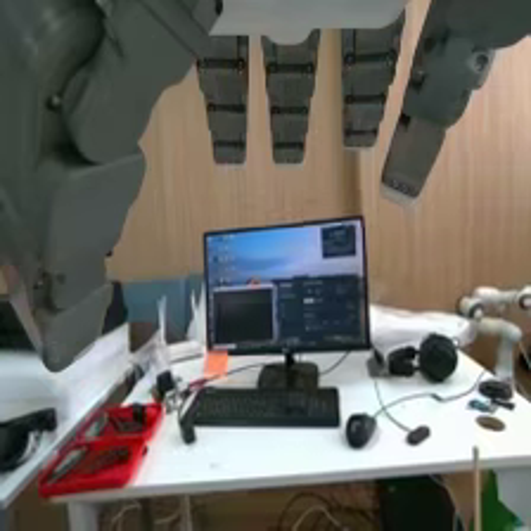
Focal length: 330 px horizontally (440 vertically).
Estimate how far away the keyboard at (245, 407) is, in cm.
98.1
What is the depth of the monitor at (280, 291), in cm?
110.7
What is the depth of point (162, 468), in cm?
76.2
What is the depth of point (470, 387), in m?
0.948
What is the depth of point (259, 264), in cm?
110.0
